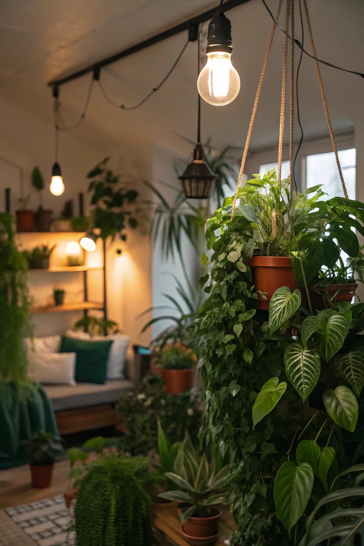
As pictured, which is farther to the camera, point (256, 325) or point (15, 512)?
point (15, 512)

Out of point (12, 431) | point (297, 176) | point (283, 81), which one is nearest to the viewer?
point (283, 81)

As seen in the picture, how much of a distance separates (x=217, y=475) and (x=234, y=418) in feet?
3.01

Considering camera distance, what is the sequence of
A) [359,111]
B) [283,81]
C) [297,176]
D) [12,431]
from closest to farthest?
1. [283,81]
2. [359,111]
3. [297,176]
4. [12,431]

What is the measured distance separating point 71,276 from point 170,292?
1271 millimetres

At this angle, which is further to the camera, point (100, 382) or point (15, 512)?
point (100, 382)

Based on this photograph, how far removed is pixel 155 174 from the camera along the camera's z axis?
4887 millimetres

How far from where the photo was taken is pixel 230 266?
1.94 metres

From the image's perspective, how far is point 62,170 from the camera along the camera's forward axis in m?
5.64

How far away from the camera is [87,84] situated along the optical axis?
429 centimetres

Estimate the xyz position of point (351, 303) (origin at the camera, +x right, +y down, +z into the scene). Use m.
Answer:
(0.56, 0.10, 1.86)

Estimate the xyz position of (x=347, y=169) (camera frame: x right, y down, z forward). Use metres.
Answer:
(0.92, -0.58, 3.16)

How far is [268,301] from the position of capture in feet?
6.18

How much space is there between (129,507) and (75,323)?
10.7ft

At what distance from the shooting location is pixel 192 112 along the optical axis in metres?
3.87

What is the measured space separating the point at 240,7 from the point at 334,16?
50 centimetres

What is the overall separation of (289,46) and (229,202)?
3.84 ft

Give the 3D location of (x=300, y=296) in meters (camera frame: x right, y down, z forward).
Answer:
(0.39, 0.08, 1.86)

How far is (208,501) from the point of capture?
2.58 m

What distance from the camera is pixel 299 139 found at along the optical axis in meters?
3.44

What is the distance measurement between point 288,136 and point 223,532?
2.28 m

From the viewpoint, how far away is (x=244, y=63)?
3.12m

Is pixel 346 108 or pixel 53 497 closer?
pixel 346 108
